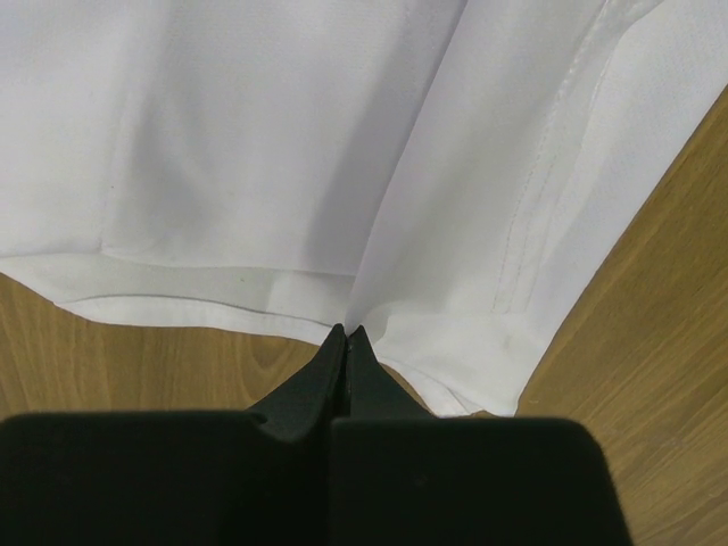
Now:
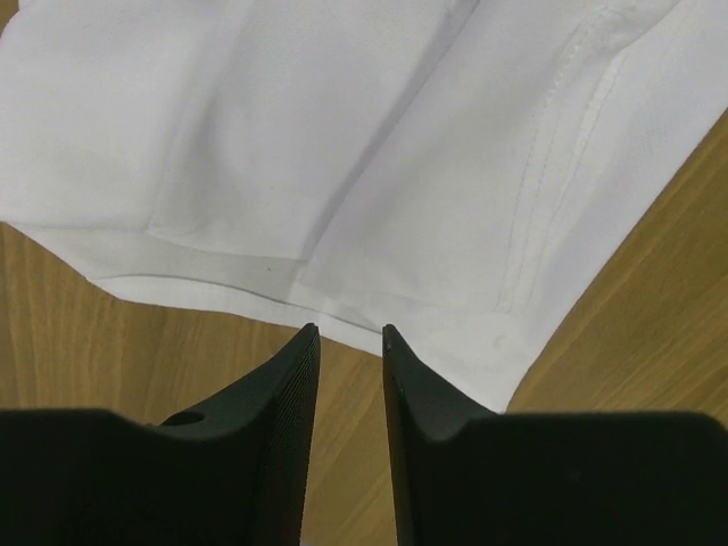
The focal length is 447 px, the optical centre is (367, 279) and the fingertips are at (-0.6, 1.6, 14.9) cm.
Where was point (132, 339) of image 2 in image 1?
[114, 358]
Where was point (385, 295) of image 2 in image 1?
[373, 298]
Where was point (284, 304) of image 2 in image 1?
[265, 314]
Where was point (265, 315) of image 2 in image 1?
[246, 326]
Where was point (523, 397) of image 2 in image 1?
[530, 391]
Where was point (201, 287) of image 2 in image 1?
[175, 303]
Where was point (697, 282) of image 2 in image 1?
[712, 260]
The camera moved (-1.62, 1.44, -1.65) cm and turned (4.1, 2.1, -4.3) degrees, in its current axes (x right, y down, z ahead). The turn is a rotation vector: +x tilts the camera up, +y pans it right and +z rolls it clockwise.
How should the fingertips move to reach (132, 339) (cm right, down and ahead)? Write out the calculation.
Match in image 1: (114, 358)
Lens distortion: small
Without the rotation = (114, 358) rotated by (-4.1, -2.1, 4.3) degrees = (81, 373)
Parallax in x = 81 - 132 = -51 px
Pixels from centre = 81 - 367 = -286 px
Depth = (focal length × move right - pixels from centre × move ahead) / parallax = (447 × (-1.62) - (-286) × (-1.65)) / (-51) = (-724.14 - 471.9) / (-51) = -1196.04 / (-51) = 23.5 cm
Right of the camera ≈ -12.5 cm
Down from the camera ≈ 3.2 cm
From the fingertips = (right, down, depth) - fingertips = (-12.5, 3.2, 23.5) - (-0.6, 1.6, 14.9) = (-11.9, 1.6, 8.6) cm
Between the fingers? no
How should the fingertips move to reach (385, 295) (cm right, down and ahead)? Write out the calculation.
Match in image 1: (373, 298)
Lens distortion: small
Without the rotation = (373, 298) rotated by (-4.1, -2.1, 4.3) degrees = (354, 330)
Parallax in y = 330 - 295 = 35 px
Pixels from centre = 330 - 279 = 51 px
Depth = (focal length × move down - pixels from centre × move ahead) / parallax = (447 × 1.44 - 51 × (-1.65)) / 35 = (643.68 - (-84.15)) / 35 = 727.83 / 35 = 20.8 cm
Right of the camera = (x - centre x) × depth / focal length = (385 - 367) × 20.8 / 447 = 0.8 cm
Down from the camera = (y - centre y) × depth / focal length = (295 - 279) × 20.8 / 447 = 0.7 cm
From the fingertips = (right, down, depth) - fingertips = (0.8, 0.7, 20.8) - (-0.6, 1.6, 14.9) = (1.4, -0.9, 5.9) cm
Between the fingers? no
